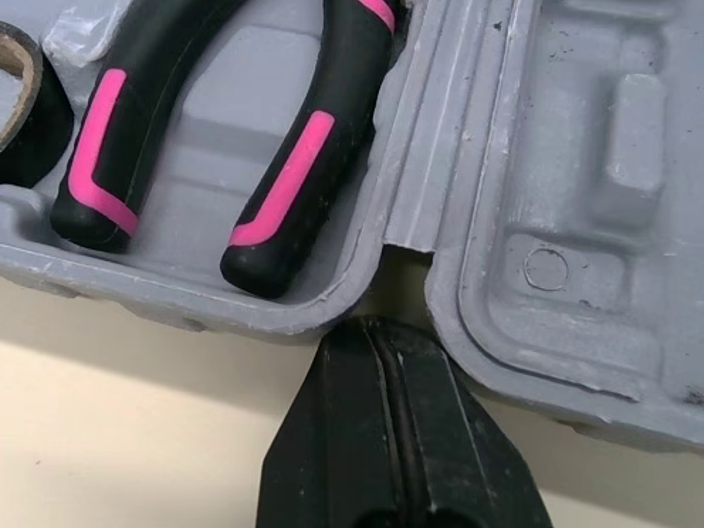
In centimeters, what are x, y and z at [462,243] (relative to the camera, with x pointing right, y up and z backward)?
(1.6, 0.3, -8.4)

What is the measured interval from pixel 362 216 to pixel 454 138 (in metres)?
0.02

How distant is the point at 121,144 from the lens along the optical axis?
0.10m

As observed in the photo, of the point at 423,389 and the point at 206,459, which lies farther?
the point at 206,459

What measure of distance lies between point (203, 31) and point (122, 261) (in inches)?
2.02

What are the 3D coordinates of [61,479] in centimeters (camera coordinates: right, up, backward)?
(-5.4, -4.0, -10.0)

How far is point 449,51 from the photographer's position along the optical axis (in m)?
0.10

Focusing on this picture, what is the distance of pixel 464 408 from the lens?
0.223 feet

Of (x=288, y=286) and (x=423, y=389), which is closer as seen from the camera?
(x=423, y=389)

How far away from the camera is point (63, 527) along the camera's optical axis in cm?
9.7

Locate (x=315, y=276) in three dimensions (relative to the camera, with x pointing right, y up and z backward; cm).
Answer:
(-0.6, -0.2, -9.8)

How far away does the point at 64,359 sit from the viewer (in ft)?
0.35

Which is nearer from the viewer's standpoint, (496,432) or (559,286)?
(496,432)

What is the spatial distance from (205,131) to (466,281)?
63 mm

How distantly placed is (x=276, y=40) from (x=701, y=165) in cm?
8.6

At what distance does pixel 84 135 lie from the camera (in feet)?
0.33

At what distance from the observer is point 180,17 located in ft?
0.36

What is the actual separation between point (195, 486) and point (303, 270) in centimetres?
4.4

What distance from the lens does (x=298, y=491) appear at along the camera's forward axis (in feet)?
0.19

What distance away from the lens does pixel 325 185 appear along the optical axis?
97 millimetres
